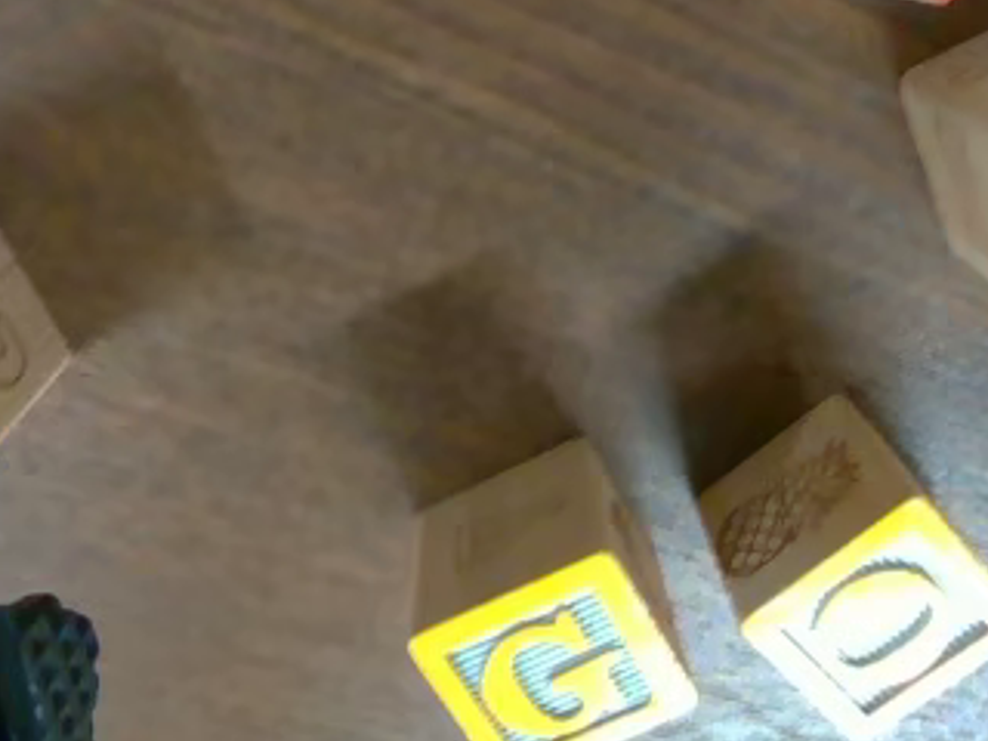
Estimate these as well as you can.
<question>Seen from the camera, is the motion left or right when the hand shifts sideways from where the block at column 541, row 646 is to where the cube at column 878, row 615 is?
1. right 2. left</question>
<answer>1</answer>
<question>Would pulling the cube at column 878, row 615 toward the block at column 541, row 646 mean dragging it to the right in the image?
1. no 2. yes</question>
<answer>1</answer>
